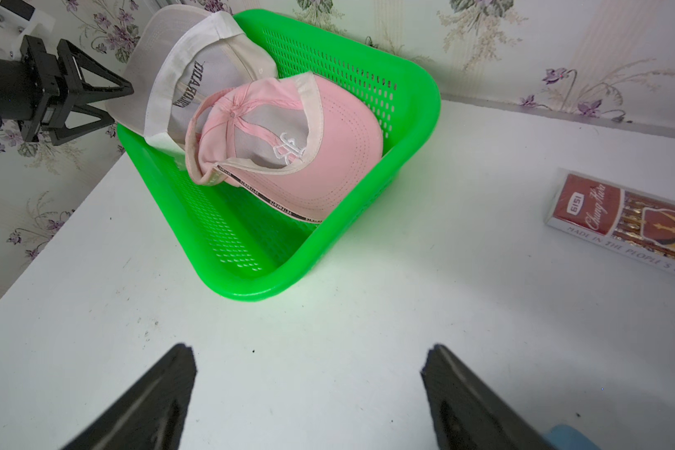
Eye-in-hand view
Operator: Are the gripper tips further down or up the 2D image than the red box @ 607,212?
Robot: down
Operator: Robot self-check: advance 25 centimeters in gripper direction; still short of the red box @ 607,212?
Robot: no
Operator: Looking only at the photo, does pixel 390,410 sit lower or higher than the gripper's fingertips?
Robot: lower
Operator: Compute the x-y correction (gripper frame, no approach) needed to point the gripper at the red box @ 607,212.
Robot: right by 25.6 centimeters, then down by 2.5 centimeters
